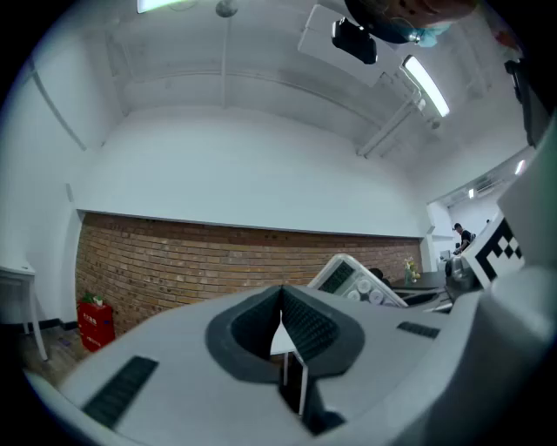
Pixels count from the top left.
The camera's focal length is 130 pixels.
In the actual world, the surface at (306, 179) is how far from the calculator @ (357, 280), in centimetres? Leave out the unit.
127.4

Is the camera closer to the surface at (306, 179) than to the calculator @ (357, 280)?
nope

Compare the depth of the surface at (251, 199) and the surface at (342, 114); which is closer to the camera?
surface at (251, 199)

What's the camera's distance to the surface at (297, 185), in centimetres? Leave out the unit.
124.0

Depth reading at the surface at (245, 235), in centimetres? Leave out the unit.
111.1

What is the depth value of the surface at (396, 159), in centimetres? Leave out the unit.
210.7

what is distance of the surface at (282, 221) to the camera
I need it in centimetres. Leave out the unit.
108.7

distance the surface at (297, 185) and the surface at (342, 114)
I need it in centimetres. Leave out the unit.
145.8

